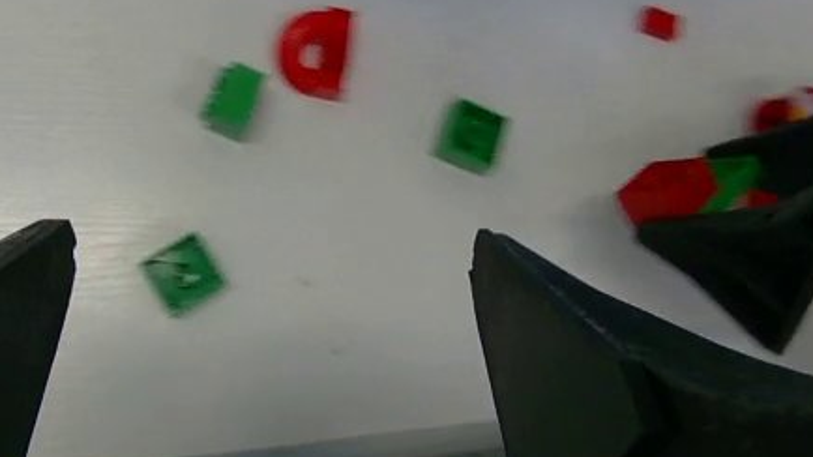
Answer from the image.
The Euclidean distance from the green square at 182,274 to the small green brick at 229,111 measures 0.085 m.
The real-world length of the small green brick at 229,111 comes to approximately 0.037 m.
To fit around the green square at 182,274, the fingers should spread 0.032 m.
